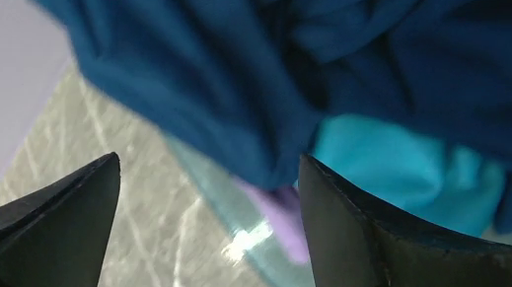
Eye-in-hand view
If the gripper moved straight forward, would it pass the navy cloth @ (234, 40) at a distance of more than 1 centimetre? Reply YES or NO.
Answer: YES
Should the blue cloth @ (444, 183) be slid right or left to be centred horizontally, assuming the camera doesn't move?
Answer: left
After the gripper moves 6.4 centimetres in its pointing direction, are the fingertips beyond the point level with the navy cloth @ (234, 40)? Reply YES or NO.
Answer: YES
